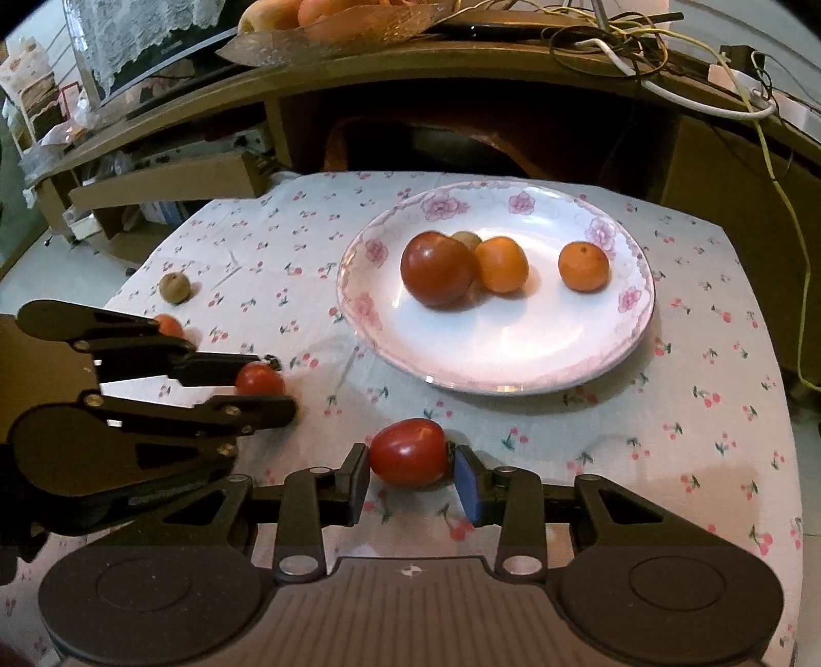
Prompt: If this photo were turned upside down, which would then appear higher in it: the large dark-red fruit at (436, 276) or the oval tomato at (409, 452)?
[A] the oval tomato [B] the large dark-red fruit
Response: A

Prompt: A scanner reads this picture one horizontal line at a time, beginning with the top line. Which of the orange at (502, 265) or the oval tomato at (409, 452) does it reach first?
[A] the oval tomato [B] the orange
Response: B

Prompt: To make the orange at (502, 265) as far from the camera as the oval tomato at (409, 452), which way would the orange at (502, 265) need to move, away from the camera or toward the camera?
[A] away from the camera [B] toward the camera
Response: B

